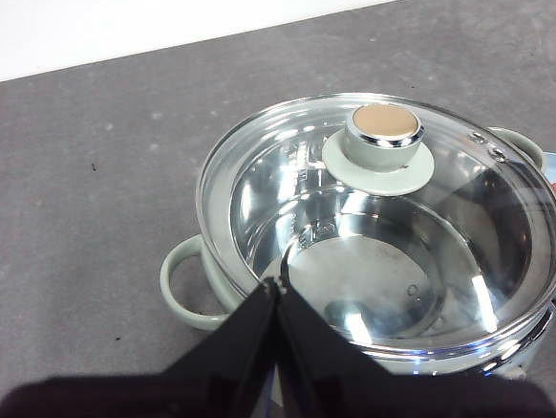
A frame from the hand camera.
I'm trying to figure out if the knob or pixel [45, 53] is closer to the camera. Which? Don't guess: give 'can't see it' if it isn't shown.
Answer: knob
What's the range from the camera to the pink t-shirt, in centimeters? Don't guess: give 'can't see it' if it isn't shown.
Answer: can't see it
Is pixel [29, 133] nearer to the point the photo was taken from than pixel [377, 30]?
Answer: yep
Of pixel [142, 0] and pixel [178, 276], which lies nearer to the camera?
Answer: pixel [178, 276]
